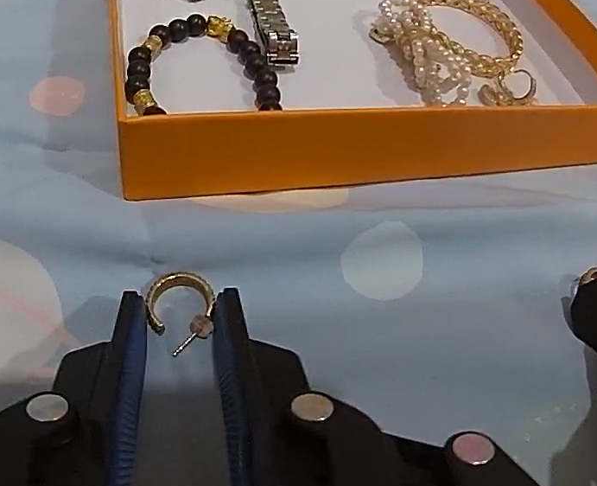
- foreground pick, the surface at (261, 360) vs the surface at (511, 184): The surface at (261, 360)
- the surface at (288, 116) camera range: 128 mm
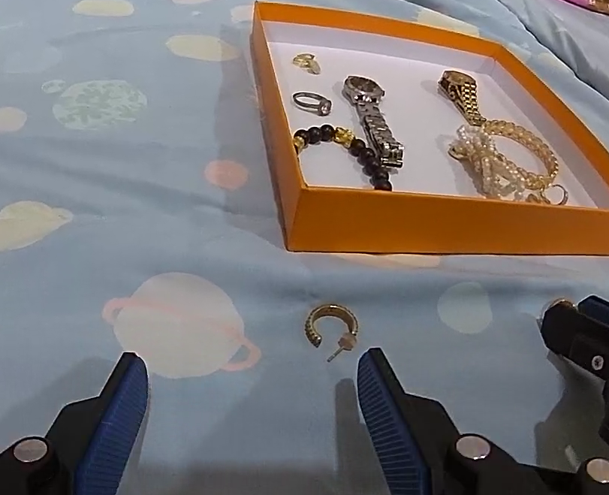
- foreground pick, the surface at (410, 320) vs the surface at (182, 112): The surface at (410, 320)
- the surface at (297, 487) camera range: 117 mm
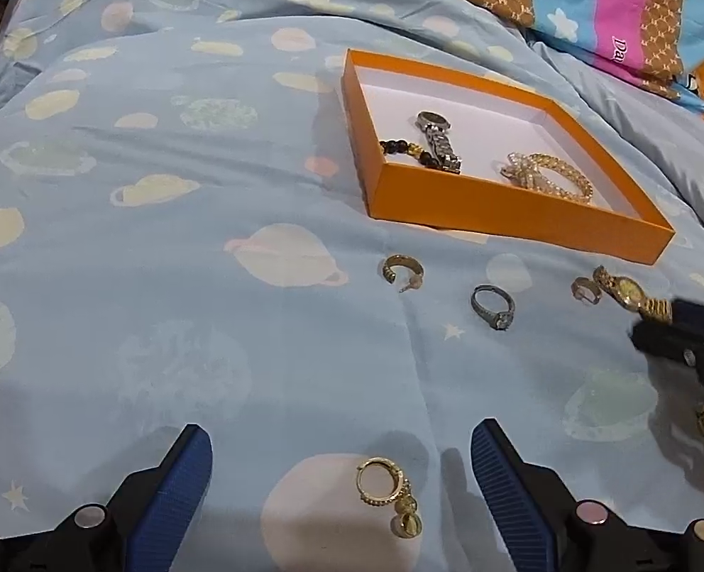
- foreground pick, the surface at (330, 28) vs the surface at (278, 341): The surface at (278, 341)
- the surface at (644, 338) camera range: 182 mm
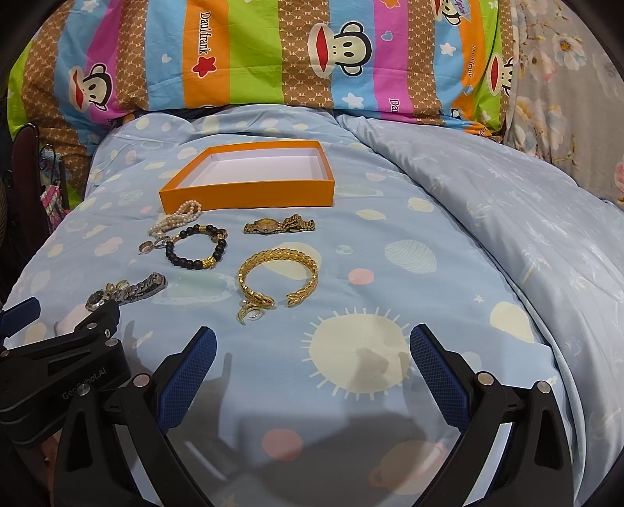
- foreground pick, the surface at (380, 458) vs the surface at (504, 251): The surface at (380, 458)
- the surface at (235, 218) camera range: 243 mm
